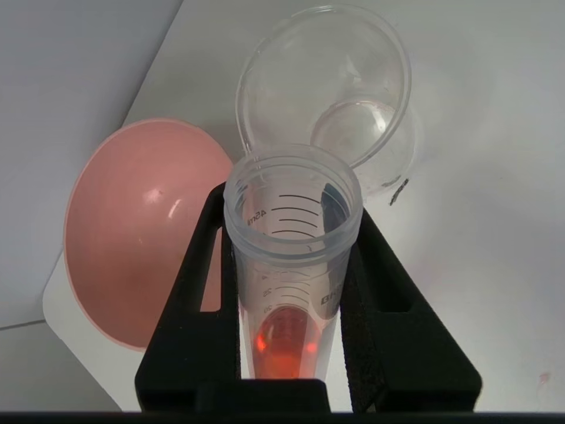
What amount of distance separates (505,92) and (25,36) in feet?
1.03

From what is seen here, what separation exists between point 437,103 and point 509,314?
137 mm

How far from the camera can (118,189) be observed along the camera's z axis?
285mm

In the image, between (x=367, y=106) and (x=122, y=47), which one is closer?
(x=367, y=106)

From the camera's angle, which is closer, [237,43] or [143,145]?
[143,145]

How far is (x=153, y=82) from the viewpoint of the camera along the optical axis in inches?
13.37

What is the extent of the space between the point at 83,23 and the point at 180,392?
0.30 meters

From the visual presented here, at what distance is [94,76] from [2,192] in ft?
0.39

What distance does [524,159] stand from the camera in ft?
0.78

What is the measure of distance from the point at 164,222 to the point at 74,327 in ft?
0.50

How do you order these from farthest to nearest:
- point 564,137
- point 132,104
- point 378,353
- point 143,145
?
point 132,104 → point 143,145 → point 564,137 → point 378,353

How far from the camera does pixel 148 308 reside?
0.906ft

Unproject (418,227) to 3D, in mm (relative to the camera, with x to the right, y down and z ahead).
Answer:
(87, 10, 254)

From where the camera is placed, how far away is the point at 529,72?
0.24 metres

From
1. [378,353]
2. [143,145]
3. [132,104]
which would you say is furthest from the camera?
[132,104]

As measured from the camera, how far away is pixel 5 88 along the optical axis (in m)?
0.25

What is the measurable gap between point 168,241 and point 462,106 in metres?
0.23

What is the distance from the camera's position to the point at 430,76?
259 millimetres

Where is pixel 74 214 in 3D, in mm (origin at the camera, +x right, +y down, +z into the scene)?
(-153, 2, 266)

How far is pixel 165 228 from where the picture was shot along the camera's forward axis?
1.007 feet

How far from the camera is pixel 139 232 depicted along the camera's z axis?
0.982 feet

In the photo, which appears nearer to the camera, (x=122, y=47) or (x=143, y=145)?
(x=143, y=145)

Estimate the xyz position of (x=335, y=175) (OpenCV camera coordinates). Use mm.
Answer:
(15, -11, 113)
